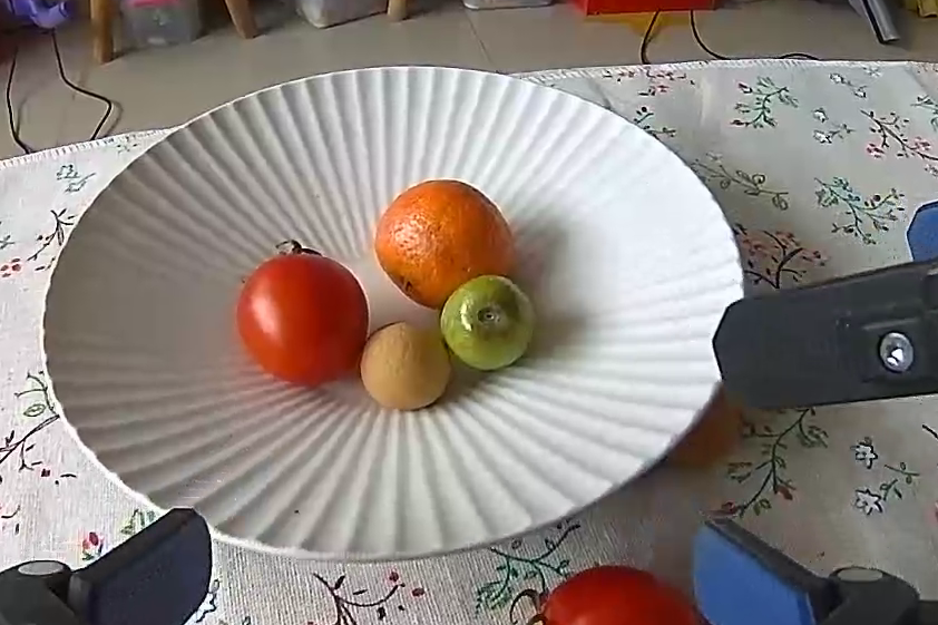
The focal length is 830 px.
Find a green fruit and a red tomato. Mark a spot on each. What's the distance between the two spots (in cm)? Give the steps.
Green fruit: pixel (486, 322), depth ≈ 22.6 cm
Red tomato: pixel (300, 312), depth ≈ 23.0 cm
Gap across the image ≈ 5.2 cm
Depth gap = 23.0 - 22.6 = 0.4 cm
Total distance = sqrt(gap across the image^2 + depth gap^2) = sqrt(5.2^2 + 0.4^2) = 5.2 cm
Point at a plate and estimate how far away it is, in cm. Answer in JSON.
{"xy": [628, 272], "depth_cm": 25.4}
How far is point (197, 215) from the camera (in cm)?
27.6
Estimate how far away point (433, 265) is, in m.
0.246
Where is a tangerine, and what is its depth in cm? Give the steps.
Position in the image: (442, 232)
Edges: (382, 268), (499, 211)
Size in the image = sqrt((499 - 382)^2 + (268 - 211)^2) = 130 px
Physical size ≈ 4.0 cm
Distance from the camera = focal length * physical size / size in the image = 830 * 4.0 / 130 = 25.5 cm
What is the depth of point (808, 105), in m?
0.380
